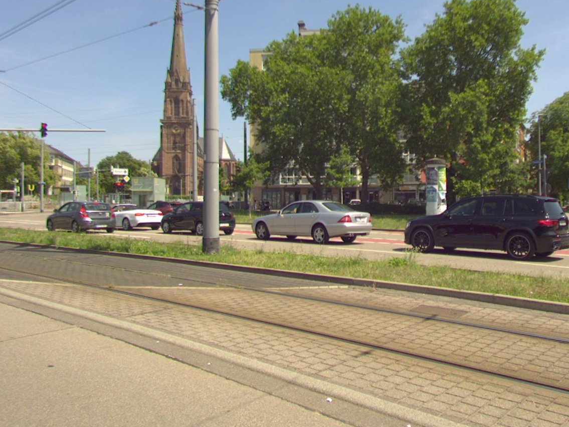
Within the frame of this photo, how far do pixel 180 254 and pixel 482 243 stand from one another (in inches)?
307

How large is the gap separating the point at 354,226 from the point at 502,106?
30.7 m

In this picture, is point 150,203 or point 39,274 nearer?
point 39,274

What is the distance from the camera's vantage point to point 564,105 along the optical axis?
7016cm

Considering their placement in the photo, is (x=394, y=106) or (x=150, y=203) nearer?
(x=394, y=106)

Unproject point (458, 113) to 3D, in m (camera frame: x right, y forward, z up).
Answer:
(12.91, 35.77, 7.22)

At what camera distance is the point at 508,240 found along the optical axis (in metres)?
12.4

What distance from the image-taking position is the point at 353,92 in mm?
47340

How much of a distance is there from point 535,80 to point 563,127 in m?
37.7

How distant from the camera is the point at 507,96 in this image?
130 ft

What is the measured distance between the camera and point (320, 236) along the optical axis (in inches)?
677

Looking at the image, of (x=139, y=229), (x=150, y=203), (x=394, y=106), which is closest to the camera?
(x=139, y=229)

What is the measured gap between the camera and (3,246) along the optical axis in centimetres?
1829

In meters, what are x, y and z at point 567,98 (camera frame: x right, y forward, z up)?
(42.49, 70.83, 16.75)

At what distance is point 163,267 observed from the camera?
37.8ft

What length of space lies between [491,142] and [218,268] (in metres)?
20.4

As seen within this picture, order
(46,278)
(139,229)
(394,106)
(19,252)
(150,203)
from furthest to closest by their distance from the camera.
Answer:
1. (150,203)
2. (394,106)
3. (139,229)
4. (19,252)
5. (46,278)

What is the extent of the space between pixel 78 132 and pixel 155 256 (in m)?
23.6

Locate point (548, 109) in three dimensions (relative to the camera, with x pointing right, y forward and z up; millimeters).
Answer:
(39780, 71410, 15125)

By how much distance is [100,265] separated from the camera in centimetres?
1222

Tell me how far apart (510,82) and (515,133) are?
4.08 m

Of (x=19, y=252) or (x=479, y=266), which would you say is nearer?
(x=479, y=266)

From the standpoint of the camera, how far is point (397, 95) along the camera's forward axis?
136 ft
